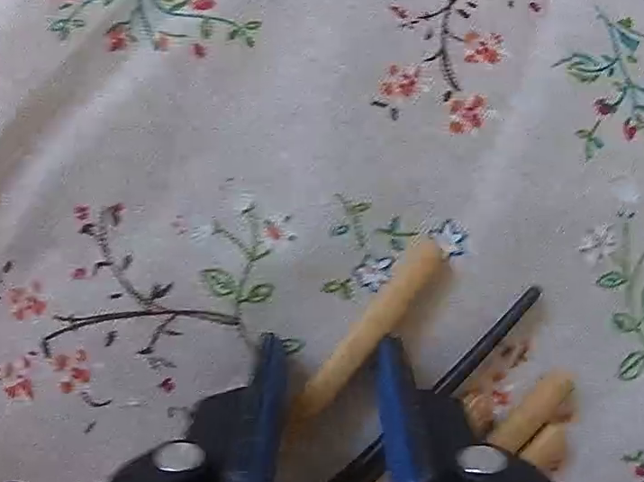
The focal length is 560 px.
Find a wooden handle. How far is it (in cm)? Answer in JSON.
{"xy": [421, 262], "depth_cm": 12.5}
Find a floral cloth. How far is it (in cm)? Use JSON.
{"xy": [131, 11], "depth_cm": 12.5}
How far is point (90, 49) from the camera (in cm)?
12.3
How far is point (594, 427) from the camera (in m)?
0.13
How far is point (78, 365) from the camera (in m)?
0.12
